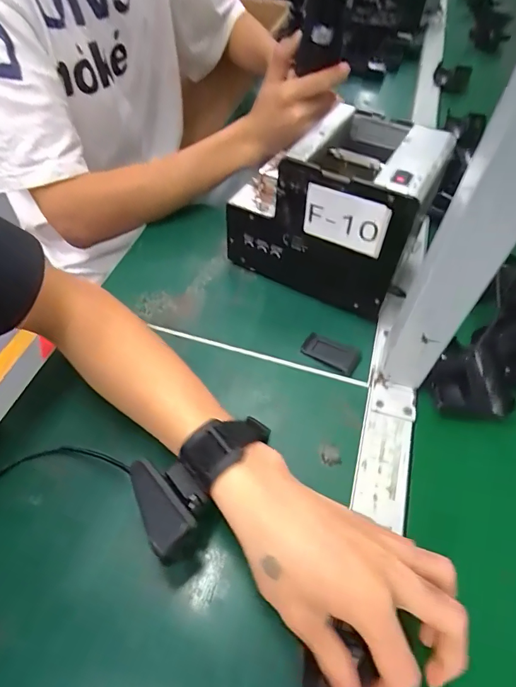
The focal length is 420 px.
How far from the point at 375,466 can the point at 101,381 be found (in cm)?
23.5

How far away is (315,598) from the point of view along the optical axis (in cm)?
23.8

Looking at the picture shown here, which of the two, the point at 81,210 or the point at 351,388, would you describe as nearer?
the point at 351,388

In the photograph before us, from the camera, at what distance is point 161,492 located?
282 mm

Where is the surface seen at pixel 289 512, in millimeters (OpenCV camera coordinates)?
(19, 101, 254)

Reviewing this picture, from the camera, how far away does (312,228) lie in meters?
0.40

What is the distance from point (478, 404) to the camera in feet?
1.28

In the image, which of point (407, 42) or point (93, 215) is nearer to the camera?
point (93, 215)

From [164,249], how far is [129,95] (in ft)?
0.97

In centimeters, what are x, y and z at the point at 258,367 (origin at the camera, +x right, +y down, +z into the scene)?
(0.1, 2.3, 41.4)

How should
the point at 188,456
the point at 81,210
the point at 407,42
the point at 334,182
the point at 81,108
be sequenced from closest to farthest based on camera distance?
the point at 188,456 → the point at 334,182 → the point at 81,210 → the point at 81,108 → the point at 407,42

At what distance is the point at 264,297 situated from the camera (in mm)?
463

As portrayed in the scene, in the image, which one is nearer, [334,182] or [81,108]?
[334,182]

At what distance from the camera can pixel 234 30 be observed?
2.373ft

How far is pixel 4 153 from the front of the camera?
46.6 cm

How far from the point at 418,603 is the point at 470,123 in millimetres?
702

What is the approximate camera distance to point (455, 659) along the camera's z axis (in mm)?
238

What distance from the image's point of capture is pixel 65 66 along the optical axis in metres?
0.50

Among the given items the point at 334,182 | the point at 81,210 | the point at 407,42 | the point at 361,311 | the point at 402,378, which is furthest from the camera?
the point at 407,42

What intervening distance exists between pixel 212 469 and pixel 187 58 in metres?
0.74

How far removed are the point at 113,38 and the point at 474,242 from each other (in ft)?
1.70

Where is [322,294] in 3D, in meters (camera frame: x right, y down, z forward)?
(0.069, -0.052, 0.452)

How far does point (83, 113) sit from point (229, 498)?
0.53 metres
